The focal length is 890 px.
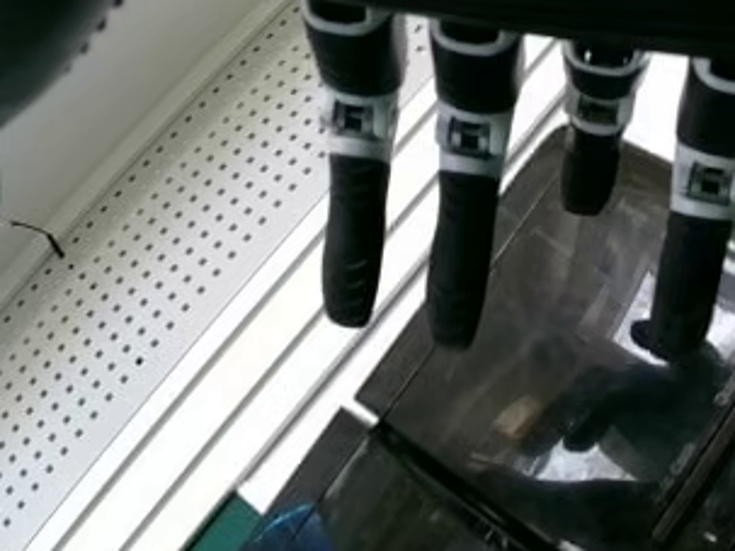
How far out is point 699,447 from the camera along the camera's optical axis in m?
0.189

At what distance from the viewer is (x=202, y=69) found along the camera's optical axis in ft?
3.064

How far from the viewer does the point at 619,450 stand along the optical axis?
19.8cm

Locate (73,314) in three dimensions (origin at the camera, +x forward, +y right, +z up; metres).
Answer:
(0.864, -0.292, -0.040)

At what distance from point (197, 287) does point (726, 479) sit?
0.687 metres

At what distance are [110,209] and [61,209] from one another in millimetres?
53

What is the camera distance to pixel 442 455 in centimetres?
22.0

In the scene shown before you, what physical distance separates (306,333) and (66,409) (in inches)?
9.89

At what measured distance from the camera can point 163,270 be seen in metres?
0.848

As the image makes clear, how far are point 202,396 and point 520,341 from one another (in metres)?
0.589

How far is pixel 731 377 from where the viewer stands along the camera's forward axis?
192 millimetres

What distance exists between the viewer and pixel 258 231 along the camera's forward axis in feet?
2.721

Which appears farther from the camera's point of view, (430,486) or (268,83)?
(268,83)

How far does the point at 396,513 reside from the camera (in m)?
0.221

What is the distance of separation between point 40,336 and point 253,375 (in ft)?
0.828

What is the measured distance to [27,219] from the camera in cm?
87.7

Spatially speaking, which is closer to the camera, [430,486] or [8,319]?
[430,486]

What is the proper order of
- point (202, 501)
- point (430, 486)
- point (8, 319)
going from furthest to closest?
point (8, 319), point (202, 501), point (430, 486)

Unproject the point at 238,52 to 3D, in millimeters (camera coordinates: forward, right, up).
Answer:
(942, -143, 238)

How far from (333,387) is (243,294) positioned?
0.432 ft

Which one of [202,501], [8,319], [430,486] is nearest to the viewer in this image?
[430,486]

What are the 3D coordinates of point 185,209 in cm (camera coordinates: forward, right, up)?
(87.1, -18.0, 6.3)

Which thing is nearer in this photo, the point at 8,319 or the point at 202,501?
the point at 202,501
